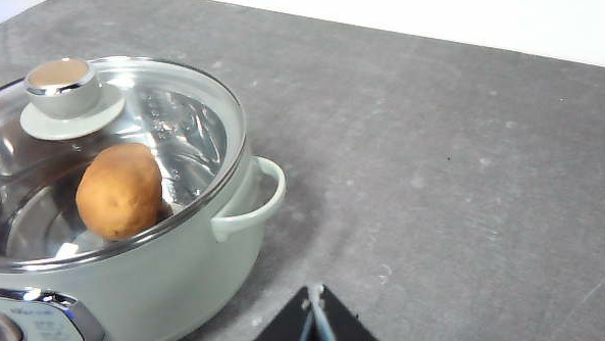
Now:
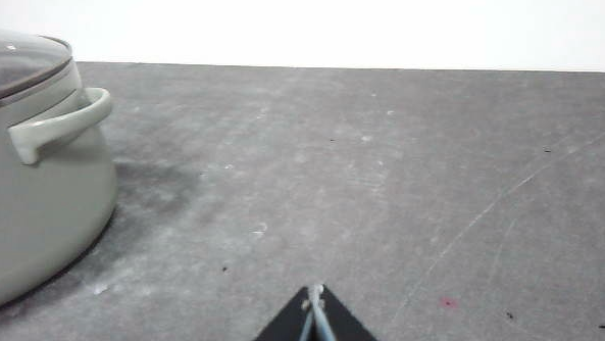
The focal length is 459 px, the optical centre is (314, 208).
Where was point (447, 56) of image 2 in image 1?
[578, 47]
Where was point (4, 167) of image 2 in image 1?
[205, 250]
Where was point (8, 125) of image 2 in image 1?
[211, 214]
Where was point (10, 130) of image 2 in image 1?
[213, 220]
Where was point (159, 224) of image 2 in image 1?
[296, 252]
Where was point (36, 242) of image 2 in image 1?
[217, 294]
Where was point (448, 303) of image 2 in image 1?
out of view
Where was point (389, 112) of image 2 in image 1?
[509, 124]
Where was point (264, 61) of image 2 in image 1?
[376, 23]
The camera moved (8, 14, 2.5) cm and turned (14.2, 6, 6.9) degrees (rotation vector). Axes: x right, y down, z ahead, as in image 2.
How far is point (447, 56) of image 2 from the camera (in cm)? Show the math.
Same point in image 1: (578, 47)
Lens distortion: small
Without the rotation = (578, 47) rotated by (-14.2, -6, -6.9) degrees = (492, 147)
Parallax in y = 147 - 56 = 91 px
Pixels from centre = 147 - 208 = -61 px
Depth = (focal length * move down - pixels from centre * move ahead) / parallax = (459 * 14 - (-61) * 2.5) / 91 = (6426 - (-152.5)) / 91 = 6578.5 / 91 = 72.3 cm
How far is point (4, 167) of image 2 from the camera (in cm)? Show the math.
Same point in image 1: (205, 250)
Lens distortion: small
Without the rotation = (205, 250) rotated by (-14.2, -6, -6.9) degrees = (158, 391)
Parallax in y = 391 - 167 = 224 px
Pixels from centre = 391 - 208 = 183 px
Depth = (focal length * move down - pixels from centre * move ahead) / parallax = (459 * 14 - 183 * 2.5) / 224 = (6426 - 457.5) / 224 = 5968.5 / 224 = 26.6 cm
